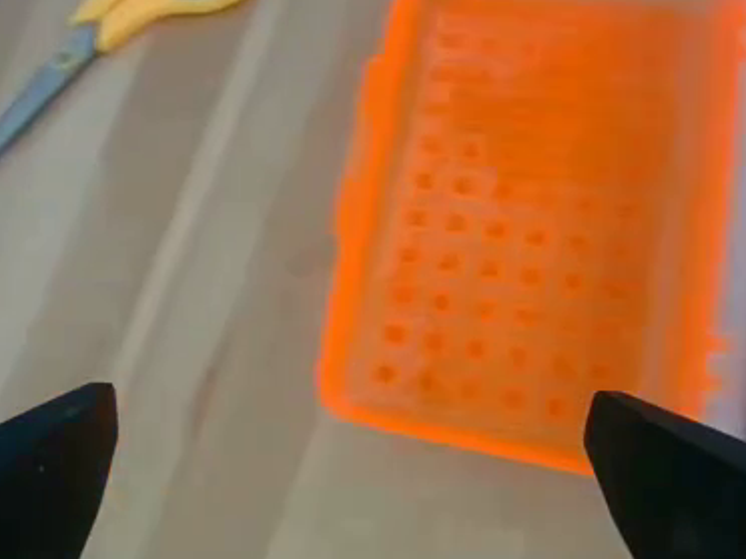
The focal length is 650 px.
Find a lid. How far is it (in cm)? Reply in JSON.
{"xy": [552, 223], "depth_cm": 26.9}
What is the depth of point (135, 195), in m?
0.31
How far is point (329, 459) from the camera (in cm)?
27.0
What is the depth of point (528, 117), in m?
0.28
